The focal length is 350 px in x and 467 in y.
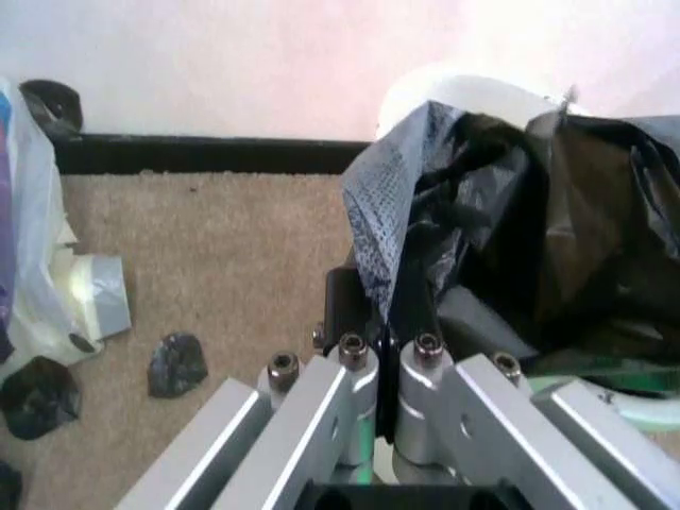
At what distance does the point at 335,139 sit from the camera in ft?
1.90

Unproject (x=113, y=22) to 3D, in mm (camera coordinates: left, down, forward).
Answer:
(263, -205, 403)

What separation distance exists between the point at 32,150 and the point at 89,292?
0.14m

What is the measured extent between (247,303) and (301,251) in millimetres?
105

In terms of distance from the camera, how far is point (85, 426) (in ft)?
1.15

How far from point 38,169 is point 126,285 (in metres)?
0.13

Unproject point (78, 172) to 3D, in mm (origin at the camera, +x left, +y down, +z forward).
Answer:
(377, -90, 498)

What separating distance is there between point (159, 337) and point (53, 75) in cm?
27.7

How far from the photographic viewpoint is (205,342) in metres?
0.42

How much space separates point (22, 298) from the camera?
0.32 m

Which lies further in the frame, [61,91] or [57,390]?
[61,91]

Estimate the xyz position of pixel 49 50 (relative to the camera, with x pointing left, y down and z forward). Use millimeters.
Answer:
(340, -181, 405)

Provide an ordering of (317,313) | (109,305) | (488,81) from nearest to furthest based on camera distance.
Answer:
(488,81), (109,305), (317,313)

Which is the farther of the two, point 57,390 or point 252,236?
point 252,236

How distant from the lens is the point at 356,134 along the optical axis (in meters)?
0.58

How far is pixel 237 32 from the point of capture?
1.448ft

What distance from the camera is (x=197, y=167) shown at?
54.3 cm

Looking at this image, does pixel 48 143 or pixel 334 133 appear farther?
pixel 334 133

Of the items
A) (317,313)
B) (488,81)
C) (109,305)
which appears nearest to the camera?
(488,81)

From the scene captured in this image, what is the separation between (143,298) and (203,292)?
0.232 feet

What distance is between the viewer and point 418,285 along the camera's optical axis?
4.54 inches

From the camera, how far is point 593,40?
0.58 metres

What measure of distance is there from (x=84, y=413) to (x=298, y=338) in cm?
23.6
